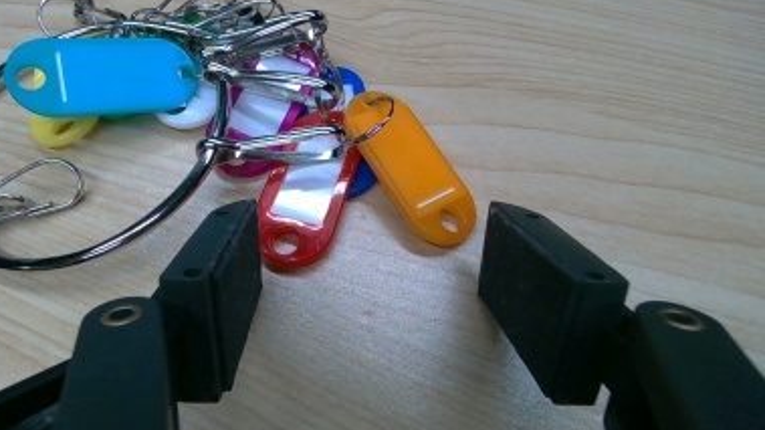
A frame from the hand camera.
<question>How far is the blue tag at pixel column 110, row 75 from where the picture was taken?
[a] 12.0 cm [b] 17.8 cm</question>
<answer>a</answer>
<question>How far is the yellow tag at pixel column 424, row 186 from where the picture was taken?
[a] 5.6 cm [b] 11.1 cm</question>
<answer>b</answer>
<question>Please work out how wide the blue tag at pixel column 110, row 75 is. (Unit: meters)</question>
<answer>0.021 m</answer>
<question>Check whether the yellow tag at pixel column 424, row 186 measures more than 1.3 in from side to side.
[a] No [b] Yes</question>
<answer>a</answer>
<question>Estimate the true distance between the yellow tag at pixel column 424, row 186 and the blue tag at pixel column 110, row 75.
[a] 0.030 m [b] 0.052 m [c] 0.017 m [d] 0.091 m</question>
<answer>d</answer>
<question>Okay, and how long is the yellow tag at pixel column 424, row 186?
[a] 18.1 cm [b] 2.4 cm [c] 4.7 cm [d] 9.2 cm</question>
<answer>c</answer>
